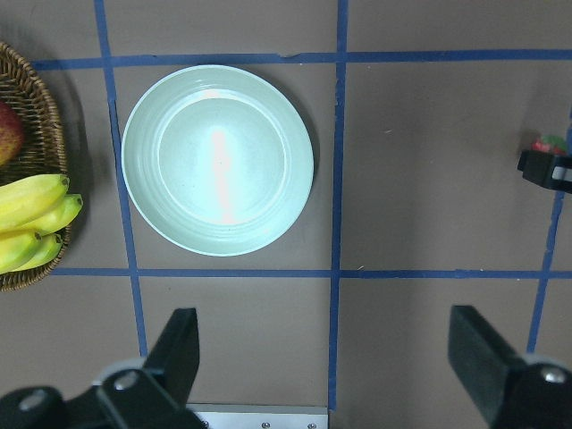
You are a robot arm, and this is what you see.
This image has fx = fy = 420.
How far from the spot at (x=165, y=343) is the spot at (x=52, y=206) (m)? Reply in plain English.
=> The segment joining the spot at (x=52, y=206) and the spot at (x=165, y=343) has a length of 0.333 meters.
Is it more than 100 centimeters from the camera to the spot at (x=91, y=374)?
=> No
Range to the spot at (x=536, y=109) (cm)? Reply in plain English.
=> Seen from the camera, the spot at (x=536, y=109) lies at a depth of 42.5 centimeters.
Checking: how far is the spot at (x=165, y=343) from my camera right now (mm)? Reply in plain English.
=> The spot at (x=165, y=343) appears at a camera distance of 118 millimeters.
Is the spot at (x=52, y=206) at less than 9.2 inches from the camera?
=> No
